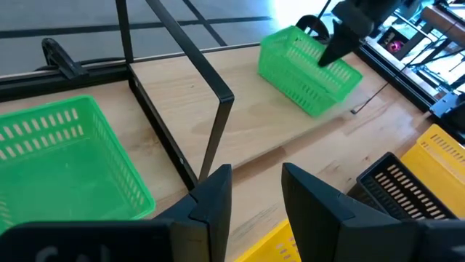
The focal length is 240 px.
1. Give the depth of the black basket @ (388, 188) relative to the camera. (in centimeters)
Around 38.8 centimeters.
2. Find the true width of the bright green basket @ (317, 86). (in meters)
Around 0.102 meters.
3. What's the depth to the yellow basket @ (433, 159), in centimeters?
Around 41.8 centimeters.
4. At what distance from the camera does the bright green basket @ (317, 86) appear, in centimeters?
Around 34.9 centimeters.
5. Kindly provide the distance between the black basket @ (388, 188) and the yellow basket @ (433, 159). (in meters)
Around 0.114 meters.
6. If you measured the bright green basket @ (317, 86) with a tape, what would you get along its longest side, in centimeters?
Around 16.0 centimeters.
